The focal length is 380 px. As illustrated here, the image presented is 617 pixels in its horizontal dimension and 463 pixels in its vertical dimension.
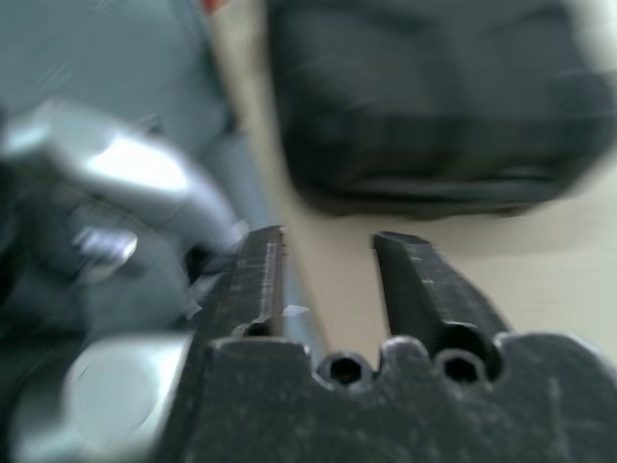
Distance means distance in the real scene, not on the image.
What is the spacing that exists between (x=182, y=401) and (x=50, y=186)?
13.24 inches

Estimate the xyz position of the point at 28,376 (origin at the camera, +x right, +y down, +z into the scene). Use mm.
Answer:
(-201, 108, 274)

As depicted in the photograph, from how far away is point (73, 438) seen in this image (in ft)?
0.837

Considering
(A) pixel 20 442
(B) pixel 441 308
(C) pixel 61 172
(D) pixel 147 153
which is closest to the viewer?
(B) pixel 441 308

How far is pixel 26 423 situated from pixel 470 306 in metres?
0.308

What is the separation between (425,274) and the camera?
78 millimetres

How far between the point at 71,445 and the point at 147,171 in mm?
257

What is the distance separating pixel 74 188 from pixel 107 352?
163mm

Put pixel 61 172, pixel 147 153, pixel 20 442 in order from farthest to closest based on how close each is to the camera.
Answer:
pixel 147 153 > pixel 61 172 > pixel 20 442

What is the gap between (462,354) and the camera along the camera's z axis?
6.3 cm

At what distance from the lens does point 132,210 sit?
41.6 cm

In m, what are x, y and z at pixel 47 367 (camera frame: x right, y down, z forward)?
(-0.191, 0.103, 0.280)

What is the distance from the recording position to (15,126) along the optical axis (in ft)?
1.061

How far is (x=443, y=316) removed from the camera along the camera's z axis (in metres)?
0.068

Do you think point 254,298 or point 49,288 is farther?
point 49,288

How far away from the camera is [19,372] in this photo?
0.275 metres

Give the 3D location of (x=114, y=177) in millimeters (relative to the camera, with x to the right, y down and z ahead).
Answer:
(-189, -50, 377)

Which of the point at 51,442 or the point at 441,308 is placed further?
the point at 51,442

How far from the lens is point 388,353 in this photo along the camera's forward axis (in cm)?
6.1

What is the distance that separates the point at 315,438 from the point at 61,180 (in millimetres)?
372

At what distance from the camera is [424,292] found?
0.073 m

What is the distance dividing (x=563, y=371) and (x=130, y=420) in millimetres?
296

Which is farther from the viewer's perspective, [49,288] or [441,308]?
[49,288]
